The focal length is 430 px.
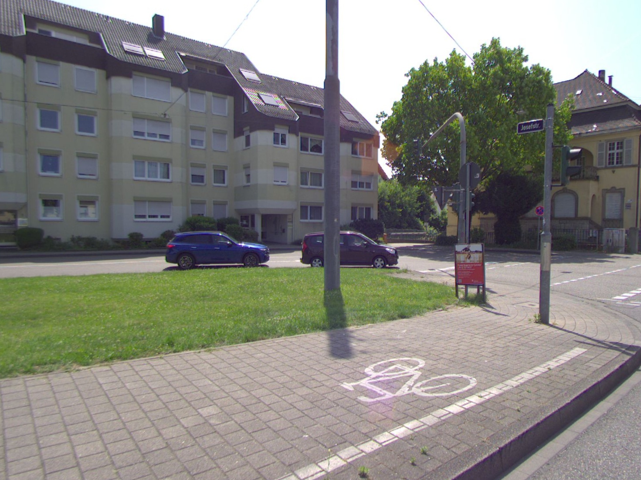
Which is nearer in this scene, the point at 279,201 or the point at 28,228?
the point at 28,228

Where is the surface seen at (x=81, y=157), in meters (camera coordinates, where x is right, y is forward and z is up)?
(-15.61, 29.38, 5.22)

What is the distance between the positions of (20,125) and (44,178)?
326 cm

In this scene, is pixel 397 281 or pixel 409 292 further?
pixel 397 281

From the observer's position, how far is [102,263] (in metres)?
22.0

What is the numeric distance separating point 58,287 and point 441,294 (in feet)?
33.1

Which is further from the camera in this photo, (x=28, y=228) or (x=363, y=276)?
(x=28, y=228)

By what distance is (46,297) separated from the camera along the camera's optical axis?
10.3 m

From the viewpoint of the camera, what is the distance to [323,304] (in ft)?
26.8

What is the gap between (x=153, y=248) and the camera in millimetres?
29053

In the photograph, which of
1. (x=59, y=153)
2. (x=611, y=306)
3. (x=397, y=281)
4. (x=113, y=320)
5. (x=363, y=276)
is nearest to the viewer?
(x=113, y=320)

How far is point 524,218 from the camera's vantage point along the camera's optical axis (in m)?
36.4

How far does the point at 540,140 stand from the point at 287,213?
18.6 meters

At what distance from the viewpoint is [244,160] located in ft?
111

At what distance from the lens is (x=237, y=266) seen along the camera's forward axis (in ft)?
59.6

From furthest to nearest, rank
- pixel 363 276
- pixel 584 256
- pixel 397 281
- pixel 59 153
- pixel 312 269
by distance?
1. pixel 59 153
2. pixel 584 256
3. pixel 312 269
4. pixel 363 276
5. pixel 397 281

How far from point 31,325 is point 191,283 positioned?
18.3 ft

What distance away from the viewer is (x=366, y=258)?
62.1ft

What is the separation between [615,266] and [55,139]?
1256 inches

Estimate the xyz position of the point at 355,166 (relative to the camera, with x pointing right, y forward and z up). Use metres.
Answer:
(3.01, 36.83, 6.10)

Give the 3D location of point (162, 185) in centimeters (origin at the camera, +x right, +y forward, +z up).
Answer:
(-1103, 3107, 370)

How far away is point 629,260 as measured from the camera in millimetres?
20388

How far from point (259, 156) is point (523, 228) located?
19889mm
